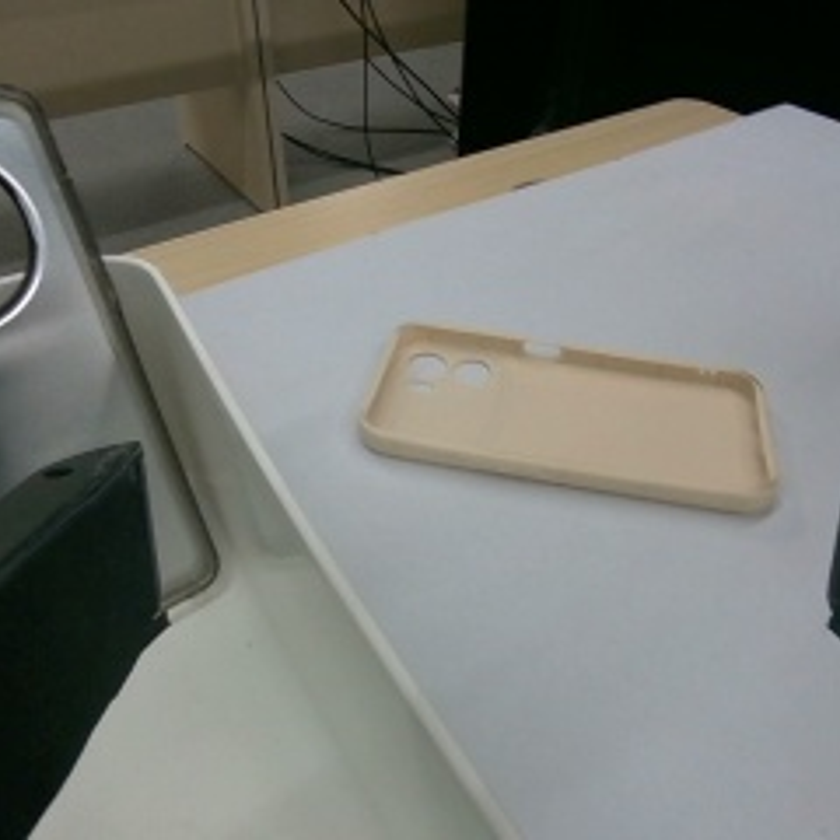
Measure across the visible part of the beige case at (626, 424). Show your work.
Actual span ≈ 16.9 cm
Endpoints: (374, 386), (772, 447)
Span in pixels = sqrt((772 - 374)^2 + (447 - 386)^2) = 403 px
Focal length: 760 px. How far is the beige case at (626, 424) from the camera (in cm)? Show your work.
Distance = focal length * actual span / span in pixels = 760 * 16.9 / 403 = 31.9 cm
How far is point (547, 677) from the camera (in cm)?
23.9
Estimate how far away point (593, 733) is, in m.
0.23
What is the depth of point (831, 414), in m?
0.34
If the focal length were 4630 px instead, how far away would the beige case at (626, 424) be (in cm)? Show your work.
Distance = focal length * actual span / span in pixels = 4630 * 16.9 / 403 = 194.2 cm
